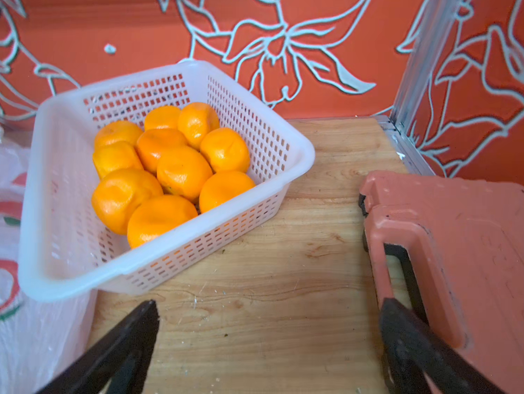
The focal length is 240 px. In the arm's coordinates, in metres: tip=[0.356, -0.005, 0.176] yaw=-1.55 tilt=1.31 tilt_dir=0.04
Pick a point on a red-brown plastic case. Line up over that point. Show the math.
Red-brown plastic case: pixel (486, 264)
Going straight down, the gripper lands at: (281, 392)
Error right in the image ≈ 0.194 m
Error up in the image ≈ 0.079 m
Image right, in the arm's axes = (cos(yaw), sin(yaw)) = (cos(-1.55), sin(-1.55)) = (0.021, -1.000)
Image up, in the arm's axes = (-sin(yaw), cos(yaw)) = (1.000, 0.021)
Move = error right × image right + error up × image up = 0.194 × (0.021, -1.000) + 0.079 × (1.000, 0.021) = (0.083, -0.192) m
Target = tip + move = (0.356, -0.005) + (0.083, -0.192) = (0.439, -0.197) m
Distance to move = √(0.083² + (-0.192)²) = 0.209 m
Already lined up (within 0.02 m)? 0.209 ≥ 0.02, so no
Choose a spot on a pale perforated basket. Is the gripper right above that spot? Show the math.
Pale perforated basket: pixel (268, 137)
Going straight down, the gripper lands at: (281, 392)
Error right in the image ≈ -0.010 m
Error up in the image ≈ 0.225 m
Image right, in the arm's axes = (cos(yaw), sin(yaw)) = (cos(-1.55), sin(-1.55)) = (0.021, -1.000)
Image up, in the arm's axes = (-sin(yaw), cos(yaw)) = (1.000, 0.021)
Move = error right × image right + error up × image up = -0.010 × (0.021, -1.000) + 0.225 × (1.000, 0.021) = (0.225, 0.015) m
Target = tip + move = (0.356, -0.005) + (0.225, 0.015) = (0.581, 0.010) m
Distance to move = √(0.225² + 0.015²) = 0.225 m
Lined up (within 0.02 m)? 0.225 ≥ 0.02, so no
